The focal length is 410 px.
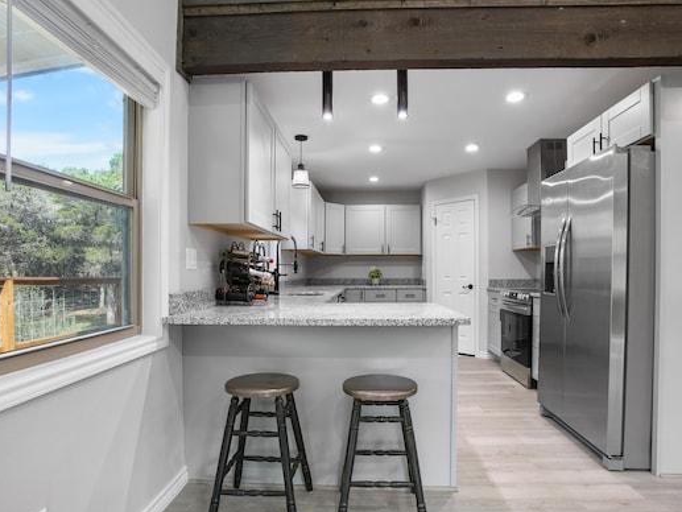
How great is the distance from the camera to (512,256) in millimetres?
5143

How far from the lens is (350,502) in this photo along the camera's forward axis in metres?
2.00

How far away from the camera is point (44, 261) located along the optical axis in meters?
1.36

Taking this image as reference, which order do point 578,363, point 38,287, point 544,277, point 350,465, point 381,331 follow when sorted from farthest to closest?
1. point 544,277
2. point 578,363
3. point 381,331
4. point 350,465
5. point 38,287

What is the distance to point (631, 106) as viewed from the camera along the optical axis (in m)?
2.40

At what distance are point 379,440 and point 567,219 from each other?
1.83 metres

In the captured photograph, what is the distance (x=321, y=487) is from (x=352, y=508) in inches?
9.4

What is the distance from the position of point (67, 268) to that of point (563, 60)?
239 cm

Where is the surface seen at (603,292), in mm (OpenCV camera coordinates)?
(1503, 208, 2319)

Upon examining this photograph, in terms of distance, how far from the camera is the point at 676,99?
2.19 m

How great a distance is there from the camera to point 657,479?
2.18m

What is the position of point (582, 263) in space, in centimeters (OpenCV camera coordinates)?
(149, 5, 251)

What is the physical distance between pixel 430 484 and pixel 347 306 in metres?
1.03

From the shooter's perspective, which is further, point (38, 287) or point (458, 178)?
point (458, 178)

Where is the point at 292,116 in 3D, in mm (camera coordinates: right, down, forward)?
(-401, -1154, 3467)

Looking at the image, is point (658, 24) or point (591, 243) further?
point (591, 243)

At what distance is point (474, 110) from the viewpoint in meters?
3.30

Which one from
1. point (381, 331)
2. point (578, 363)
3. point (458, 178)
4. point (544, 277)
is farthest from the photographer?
point (458, 178)

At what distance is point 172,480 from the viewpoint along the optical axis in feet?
6.71

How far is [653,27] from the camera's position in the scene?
2.02 meters

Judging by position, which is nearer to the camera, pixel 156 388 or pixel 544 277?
pixel 156 388

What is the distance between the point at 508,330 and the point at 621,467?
205 centimetres

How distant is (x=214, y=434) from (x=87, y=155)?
1.47 metres
